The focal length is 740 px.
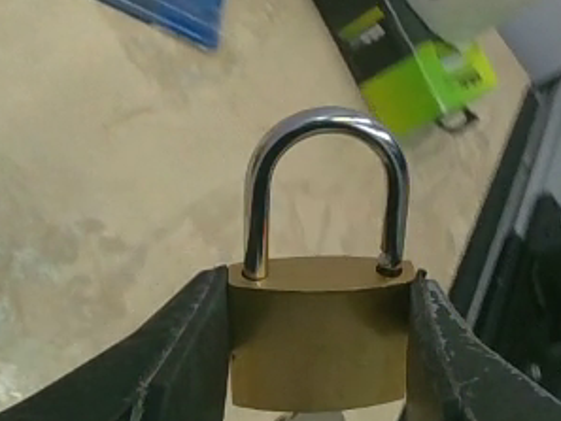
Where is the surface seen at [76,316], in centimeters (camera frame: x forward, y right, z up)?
(33.2, -8.7, -4.5)

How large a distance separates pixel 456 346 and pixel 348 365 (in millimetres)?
47

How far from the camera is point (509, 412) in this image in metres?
0.08

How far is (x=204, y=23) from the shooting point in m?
0.44

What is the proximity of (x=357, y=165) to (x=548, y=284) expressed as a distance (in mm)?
184

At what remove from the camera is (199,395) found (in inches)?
4.48

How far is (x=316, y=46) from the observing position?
506mm

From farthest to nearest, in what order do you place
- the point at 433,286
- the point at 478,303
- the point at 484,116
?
the point at 484,116 > the point at 478,303 > the point at 433,286

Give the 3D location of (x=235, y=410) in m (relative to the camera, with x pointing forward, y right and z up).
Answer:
(0.367, -0.021, -0.097)

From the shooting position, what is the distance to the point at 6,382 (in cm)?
30.5

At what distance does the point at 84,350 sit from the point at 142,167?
9.7 cm

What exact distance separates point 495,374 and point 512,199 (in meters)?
0.55

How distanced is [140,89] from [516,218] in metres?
0.35

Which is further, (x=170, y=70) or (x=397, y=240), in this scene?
(x=170, y=70)

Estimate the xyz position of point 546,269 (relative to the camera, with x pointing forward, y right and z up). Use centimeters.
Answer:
(55.2, 20.5, -4.5)

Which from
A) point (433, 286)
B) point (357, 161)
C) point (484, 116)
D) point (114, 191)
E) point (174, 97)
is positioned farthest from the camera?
point (484, 116)

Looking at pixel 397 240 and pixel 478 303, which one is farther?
pixel 478 303

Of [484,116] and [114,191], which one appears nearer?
[114,191]

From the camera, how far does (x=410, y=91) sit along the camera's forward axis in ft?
1.63

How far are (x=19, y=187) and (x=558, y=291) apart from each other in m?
0.39

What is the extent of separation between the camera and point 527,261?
1.875ft

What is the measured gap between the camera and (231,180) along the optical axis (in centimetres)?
41.5

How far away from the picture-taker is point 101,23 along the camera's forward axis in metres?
0.39
